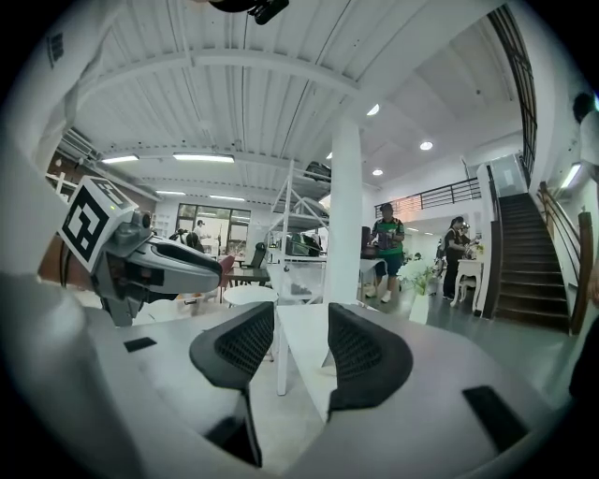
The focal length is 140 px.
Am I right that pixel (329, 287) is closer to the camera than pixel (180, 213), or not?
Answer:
yes
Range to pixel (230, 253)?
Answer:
5.37 m
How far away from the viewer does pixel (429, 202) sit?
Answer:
4.32 m
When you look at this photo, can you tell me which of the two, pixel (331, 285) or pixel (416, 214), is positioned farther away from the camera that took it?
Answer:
pixel (416, 214)
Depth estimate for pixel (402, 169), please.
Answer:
5.06 m
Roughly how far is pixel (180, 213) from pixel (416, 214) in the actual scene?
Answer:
10.07 m
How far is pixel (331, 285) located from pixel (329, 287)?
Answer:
0.04 m
